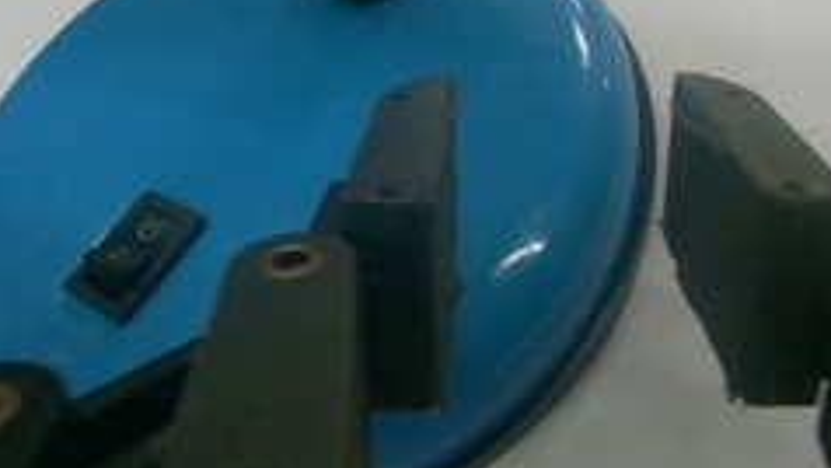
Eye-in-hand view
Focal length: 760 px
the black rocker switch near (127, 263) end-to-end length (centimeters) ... 1.9
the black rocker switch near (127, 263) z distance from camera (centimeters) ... 12.2
